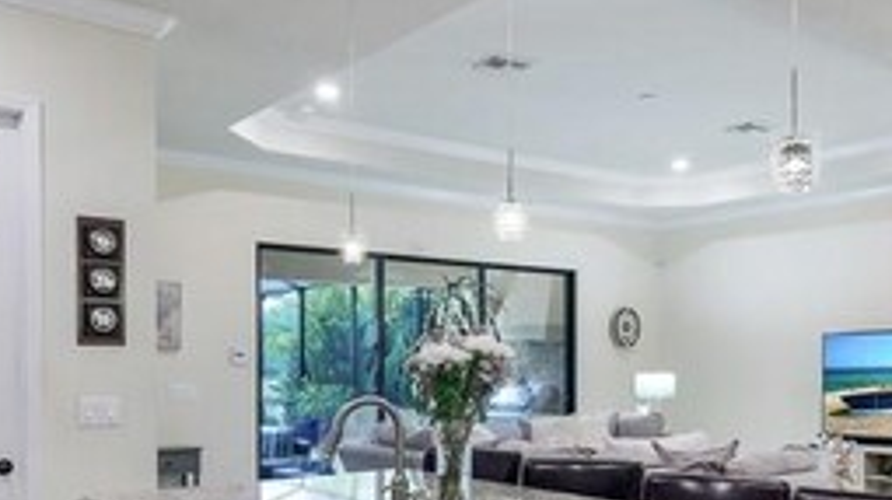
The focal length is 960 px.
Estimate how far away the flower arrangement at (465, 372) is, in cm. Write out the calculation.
Endpoints: (407, 370), (512, 370)
True size: about 28.4 cm
Size in the image = 512 - 407 = 105 px
Distance from the camera = focal length * true size / size in the image = 960 * 28.4 / 105 = 259.7 cm
